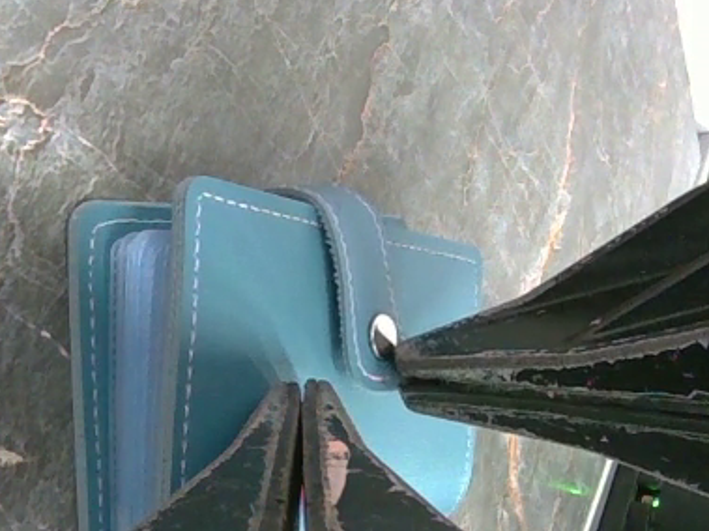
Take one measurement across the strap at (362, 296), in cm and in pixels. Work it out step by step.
True span: about 4.4 cm
Opposite edges: (321, 185), (396, 384)
Span in the image = sqrt((396 - 321)^2 + (384 - 185)^2) = 213 px
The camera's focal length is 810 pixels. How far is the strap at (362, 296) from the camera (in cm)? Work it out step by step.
Distance = focal length * true span / span in the image = 810 * 4.4 / 213 = 16.7 cm
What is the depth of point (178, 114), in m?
0.156
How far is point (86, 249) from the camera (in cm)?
13.4
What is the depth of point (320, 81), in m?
0.192
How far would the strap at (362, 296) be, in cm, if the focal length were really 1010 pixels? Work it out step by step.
Distance = focal length * true span / span in the image = 1010 * 4.4 / 213 = 20.9 cm
